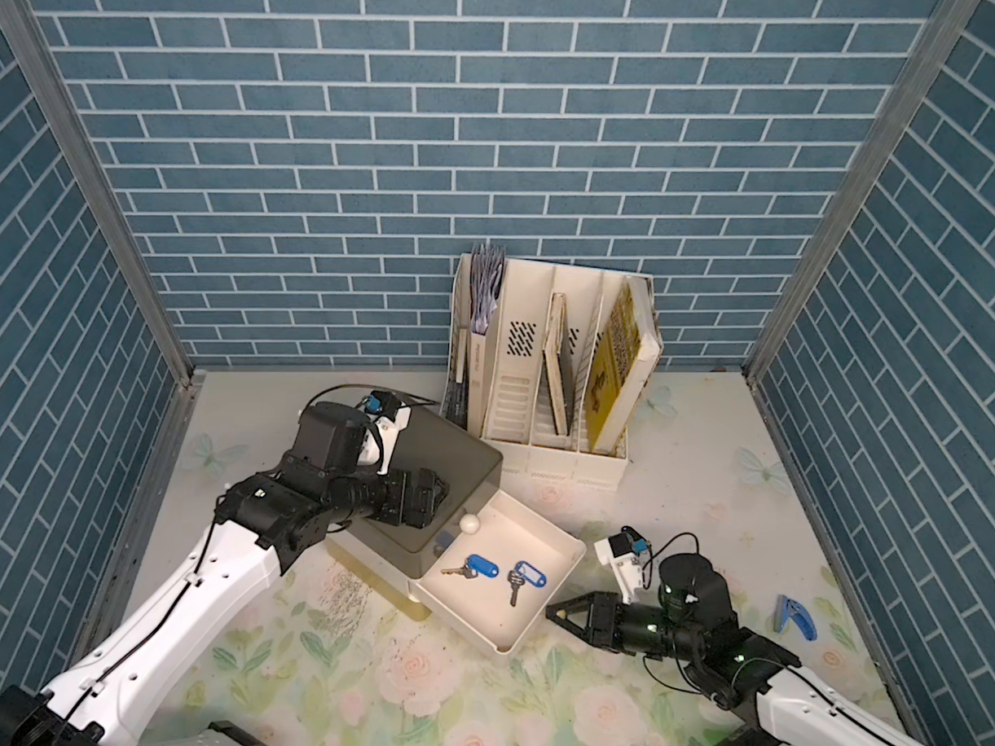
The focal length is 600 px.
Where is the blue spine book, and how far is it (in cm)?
(484, 300), 90.1 cm
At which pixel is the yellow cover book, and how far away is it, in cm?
(624, 325), 97.4 cm
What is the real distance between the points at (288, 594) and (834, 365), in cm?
98.3
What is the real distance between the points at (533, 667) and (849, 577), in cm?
57.3
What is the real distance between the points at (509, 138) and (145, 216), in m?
0.612
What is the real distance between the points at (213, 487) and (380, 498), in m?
0.528
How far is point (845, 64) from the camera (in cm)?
83.3
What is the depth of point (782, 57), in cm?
82.3
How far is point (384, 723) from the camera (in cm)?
81.4
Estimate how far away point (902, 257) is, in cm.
87.8
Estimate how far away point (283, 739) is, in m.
0.800
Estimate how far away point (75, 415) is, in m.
0.912
